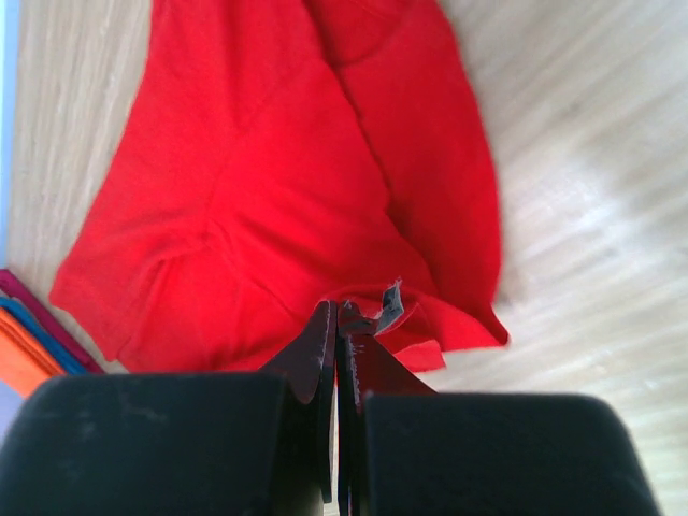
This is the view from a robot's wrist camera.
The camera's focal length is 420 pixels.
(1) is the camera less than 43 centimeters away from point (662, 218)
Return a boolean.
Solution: True
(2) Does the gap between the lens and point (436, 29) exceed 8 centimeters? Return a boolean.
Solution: True
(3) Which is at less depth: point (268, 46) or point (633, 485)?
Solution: Point (633, 485)
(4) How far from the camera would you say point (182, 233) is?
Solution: 37.7 centimeters
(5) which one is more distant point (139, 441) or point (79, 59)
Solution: Point (79, 59)
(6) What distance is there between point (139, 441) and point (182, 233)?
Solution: 37.2 centimeters
